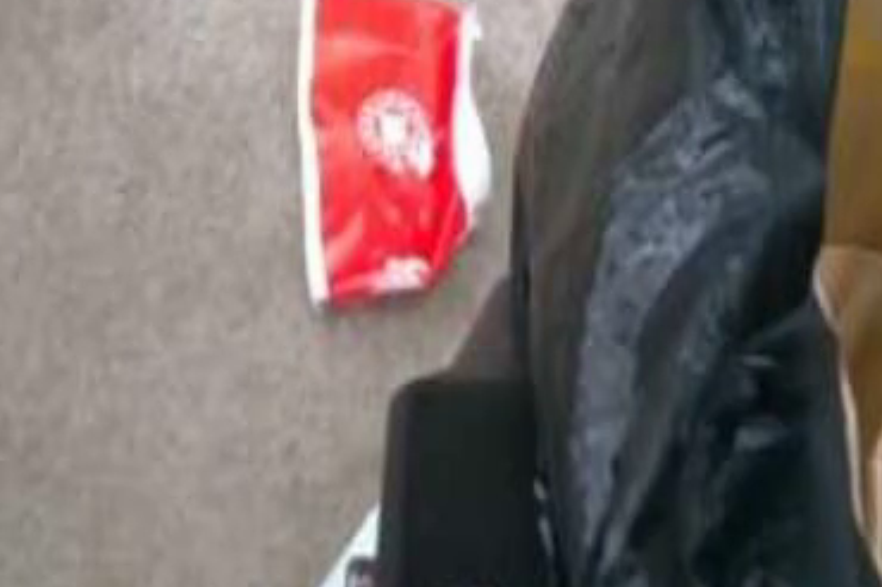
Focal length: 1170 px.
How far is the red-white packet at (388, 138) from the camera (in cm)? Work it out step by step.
True size ~ 9.5 cm
Opposite edges: (302, 142), (483, 134)
Size in the image = sqrt((483 - 302)**2 + (142 - 134)**2) = 181 px
Distance from the camera = focal length * true size / size in the image = 1170 * 9.5 / 181 = 61.4 cm
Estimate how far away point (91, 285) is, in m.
0.535
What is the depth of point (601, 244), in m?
0.097
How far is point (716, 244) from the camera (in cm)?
9.3
